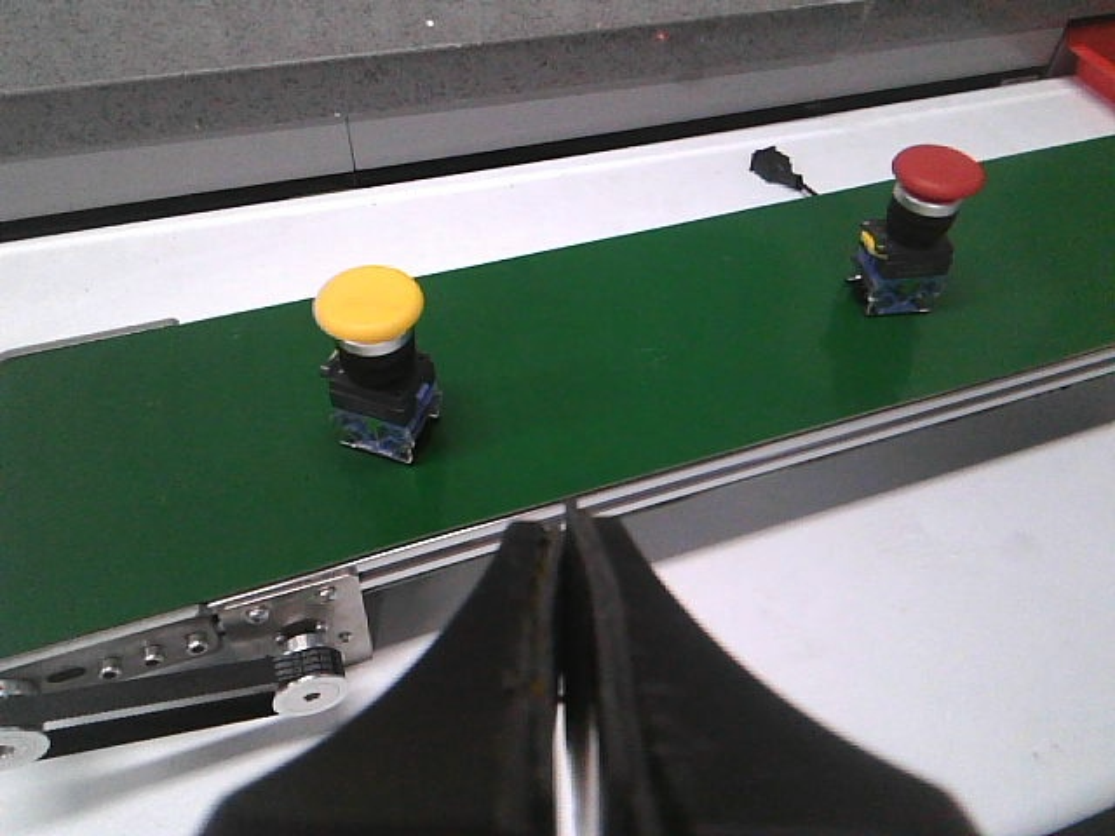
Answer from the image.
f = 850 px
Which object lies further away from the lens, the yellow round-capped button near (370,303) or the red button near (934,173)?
The red button

